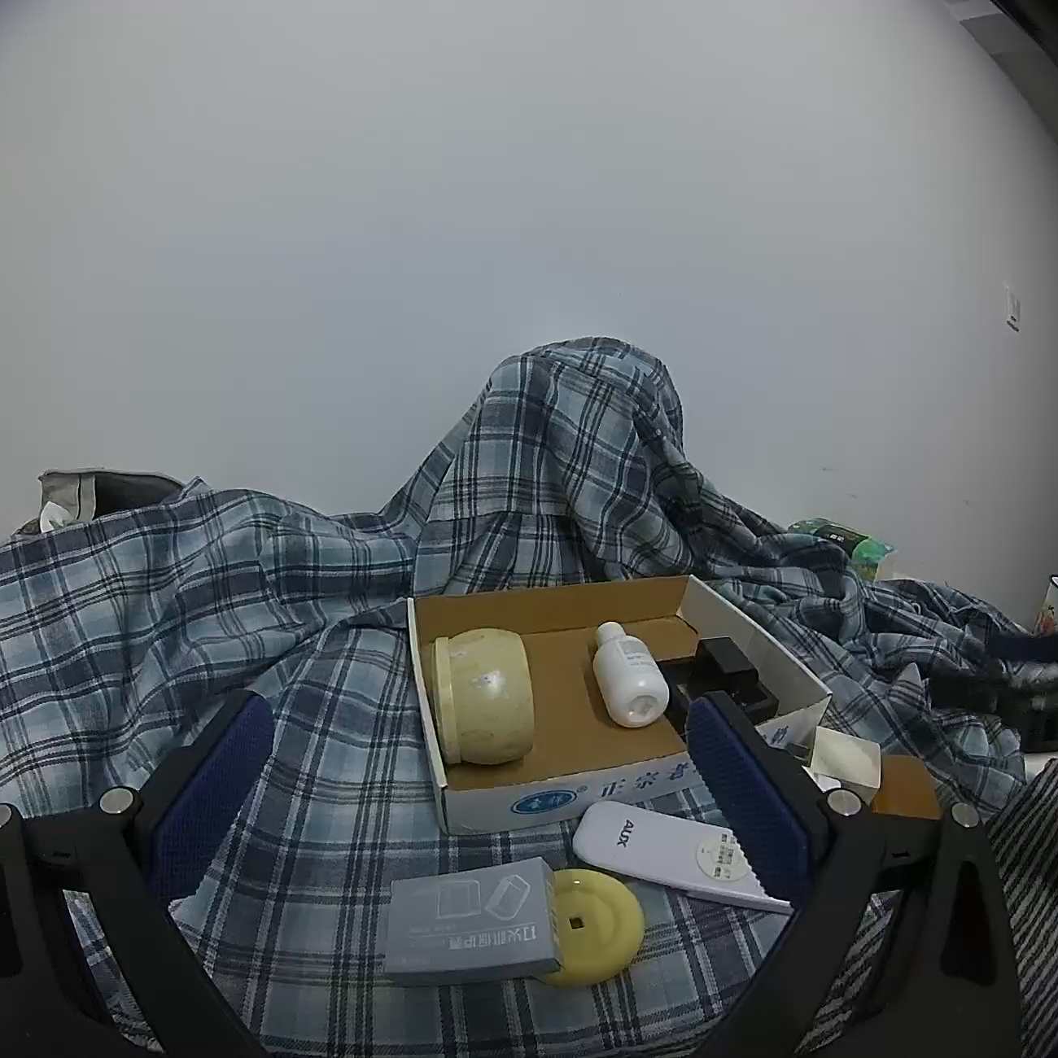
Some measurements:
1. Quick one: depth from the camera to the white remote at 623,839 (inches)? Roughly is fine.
Around 8 in.
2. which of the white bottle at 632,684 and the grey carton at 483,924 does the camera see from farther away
The white bottle is farther.
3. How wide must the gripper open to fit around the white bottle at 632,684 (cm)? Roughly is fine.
That'd be about 4 cm.
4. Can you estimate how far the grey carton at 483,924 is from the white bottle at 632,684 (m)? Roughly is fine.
0.17 m
